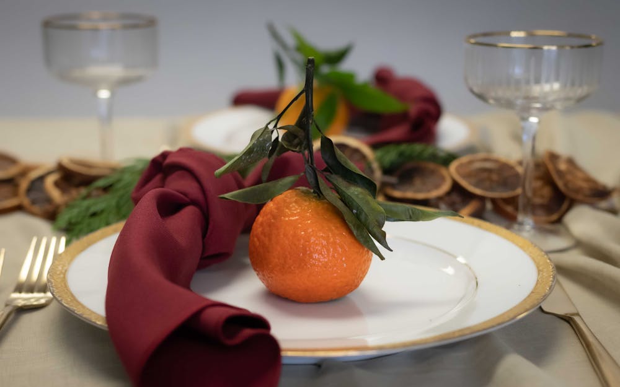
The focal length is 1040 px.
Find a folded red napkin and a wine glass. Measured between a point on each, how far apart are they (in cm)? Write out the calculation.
Folded red napkin: at (389, 122), depth: about 94.9 cm
Wine glass: at (532, 95), depth: about 73.1 cm
Gap in the image plane: about 8.4 cm
Depth gap = 94.9 - 73.1 = 21.8 cm
Straight-line distance = sqrt(gap in the image plane^2 + depth gap^2) = sqrt(8.4^2 + 21.8^2) = 23.4 cm
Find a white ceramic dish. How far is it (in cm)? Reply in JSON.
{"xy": [380, 311], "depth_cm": 57.1}
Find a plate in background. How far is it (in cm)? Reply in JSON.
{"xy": [255, 117], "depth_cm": 103.8}
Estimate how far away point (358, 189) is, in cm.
55.9
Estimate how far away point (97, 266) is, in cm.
60.4
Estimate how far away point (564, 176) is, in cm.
76.4
